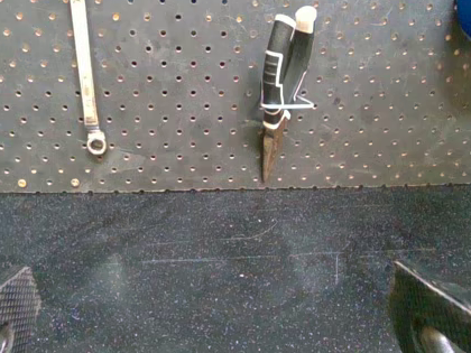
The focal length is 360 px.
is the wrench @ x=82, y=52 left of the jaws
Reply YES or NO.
YES
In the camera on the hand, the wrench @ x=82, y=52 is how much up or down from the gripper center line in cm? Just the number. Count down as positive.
-1.3
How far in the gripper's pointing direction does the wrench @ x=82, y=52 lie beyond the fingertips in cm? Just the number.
23.7
